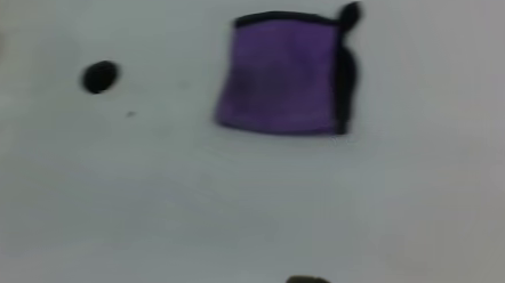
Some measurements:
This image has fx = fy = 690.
With x counting up from the image's left edge, would assigning the rag @ column 285, row 74's x to the stain @ column 101, row 77 by mistake give an x that is too small or too large?
=> Too large
For the sentence 'the stain @ column 101, row 77 is ___ than the rag @ column 285, row 74', which word would give a correct statement, smaller or bigger?
=> Smaller
Sliding the rag @ column 285, row 74 toward the stain @ column 101, row 77? Push it left or right, as the camera sees it?
=> Left
Which would less easily pass through a narrow gap, the rag @ column 285, row 74 or the stain @ column 101, row 77?
=> The rag
